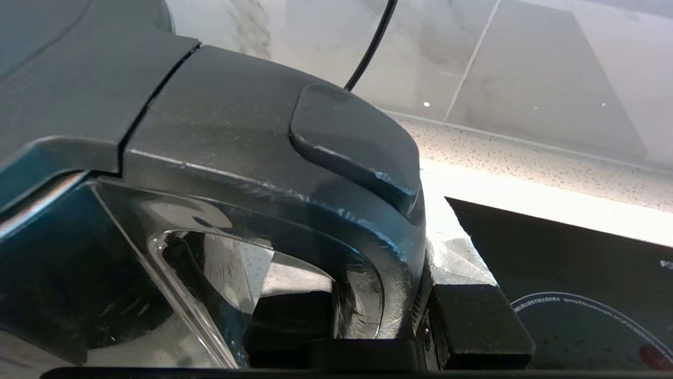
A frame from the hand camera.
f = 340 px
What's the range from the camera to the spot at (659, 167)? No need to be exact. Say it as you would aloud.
thirty-seven centimetres
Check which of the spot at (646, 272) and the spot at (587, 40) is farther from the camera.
the spot at (646, 272)
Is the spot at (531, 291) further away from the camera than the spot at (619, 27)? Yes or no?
yes
